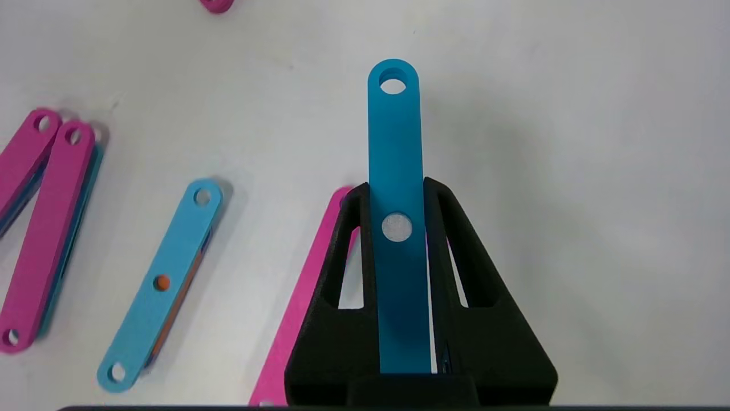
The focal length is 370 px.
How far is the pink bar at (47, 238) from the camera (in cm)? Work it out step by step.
Physical size ≈ 2.1 cm
Opposite edges: (27, 232), (64, 244)
Size in pixels = √((64 − 27)² + (244 − 232)²) = 39 px
Distance = focal length × physical size / size in pixels = 370 × 2.1 / 39 = 19.9 cm
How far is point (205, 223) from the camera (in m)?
0.195
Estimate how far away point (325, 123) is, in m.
0.211
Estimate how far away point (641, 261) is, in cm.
19.7
